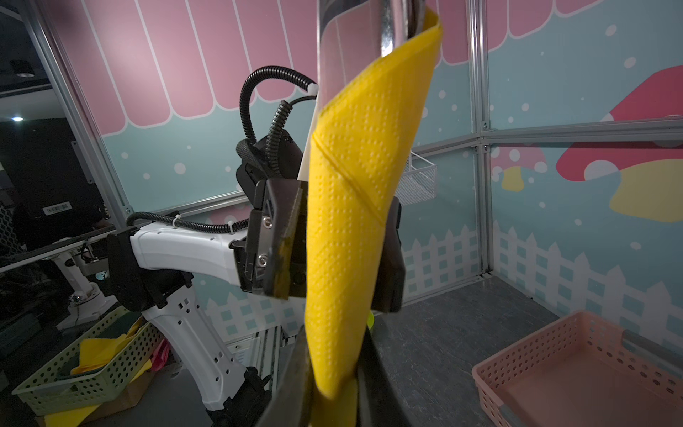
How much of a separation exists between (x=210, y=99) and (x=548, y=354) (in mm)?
926

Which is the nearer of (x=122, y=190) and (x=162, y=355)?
(x=122, y=190)

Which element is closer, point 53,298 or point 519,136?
point 519,136

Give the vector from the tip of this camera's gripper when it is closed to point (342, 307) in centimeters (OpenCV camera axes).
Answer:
(0.3, -2.5, -3.1)

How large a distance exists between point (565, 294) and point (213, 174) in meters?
0.950

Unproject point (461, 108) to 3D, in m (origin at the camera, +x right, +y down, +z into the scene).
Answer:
(0.379, -0.271, 0.721)

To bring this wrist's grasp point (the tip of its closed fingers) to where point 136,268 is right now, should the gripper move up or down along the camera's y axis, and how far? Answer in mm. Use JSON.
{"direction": "down", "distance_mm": 31}

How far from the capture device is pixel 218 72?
59.6cm

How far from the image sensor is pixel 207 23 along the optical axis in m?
0.573

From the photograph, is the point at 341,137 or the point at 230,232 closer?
the point at 341,137

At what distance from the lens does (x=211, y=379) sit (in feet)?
1.263

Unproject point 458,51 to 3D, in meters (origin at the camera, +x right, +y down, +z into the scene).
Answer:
(0.352, -0.410, 0.685)

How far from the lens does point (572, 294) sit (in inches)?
22.99

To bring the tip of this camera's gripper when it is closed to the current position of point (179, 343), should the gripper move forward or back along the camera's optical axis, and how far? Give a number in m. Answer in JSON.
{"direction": "forward", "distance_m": 0.271}

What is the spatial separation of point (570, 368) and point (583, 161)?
1.301ft

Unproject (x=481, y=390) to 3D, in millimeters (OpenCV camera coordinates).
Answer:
(259, 309, 423)

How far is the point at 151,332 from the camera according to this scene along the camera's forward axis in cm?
66.1

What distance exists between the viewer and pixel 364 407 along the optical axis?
0.060 meters

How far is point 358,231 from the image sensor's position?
2.33 inches

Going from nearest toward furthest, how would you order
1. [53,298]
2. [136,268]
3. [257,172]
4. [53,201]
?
[257,172] → [136,268] → [53,201] → [53,298]

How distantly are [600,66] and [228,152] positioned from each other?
31.88 inches

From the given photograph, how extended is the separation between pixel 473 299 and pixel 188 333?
0.713m

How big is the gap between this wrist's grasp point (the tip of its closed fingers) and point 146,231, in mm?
347

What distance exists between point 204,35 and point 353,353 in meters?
0.734

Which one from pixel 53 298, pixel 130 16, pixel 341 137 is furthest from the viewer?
pixel 53 298

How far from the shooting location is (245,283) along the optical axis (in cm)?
27.2

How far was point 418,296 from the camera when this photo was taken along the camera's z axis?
790mm
